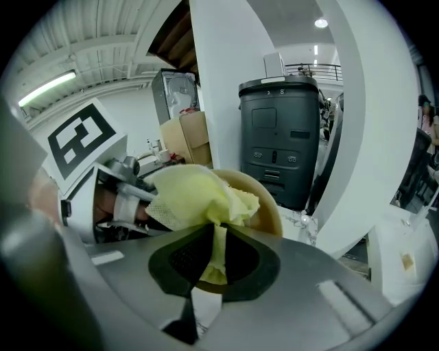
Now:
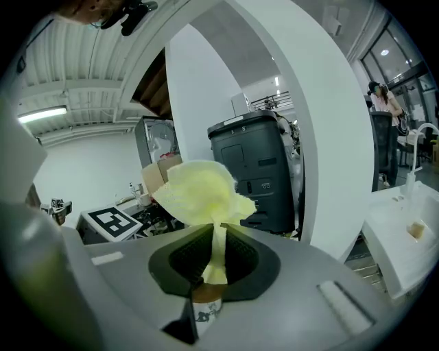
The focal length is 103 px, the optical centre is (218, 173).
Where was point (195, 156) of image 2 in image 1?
[221, 115]
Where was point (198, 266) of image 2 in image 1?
on the gripper
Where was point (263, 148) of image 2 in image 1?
[299, 118]
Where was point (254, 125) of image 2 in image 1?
[293, 91]
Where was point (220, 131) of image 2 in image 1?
[253, 90]
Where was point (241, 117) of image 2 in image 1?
[283, 78]
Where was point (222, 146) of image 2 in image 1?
[253, 107]
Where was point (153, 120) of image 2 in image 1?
[173, 73]
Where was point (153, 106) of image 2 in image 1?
[172, 59]
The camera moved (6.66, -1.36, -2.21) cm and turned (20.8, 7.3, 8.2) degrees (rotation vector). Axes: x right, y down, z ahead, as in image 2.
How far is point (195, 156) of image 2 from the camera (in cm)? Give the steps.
In image 1: (221, 115)
Lens distortion: too large to triangulate
Depth by eye ≈ 88.3 cm
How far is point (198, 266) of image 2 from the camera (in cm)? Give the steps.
In image 1: it moves with the camera, so can't triangulate
Depth by eye ≈ 7.9 cm
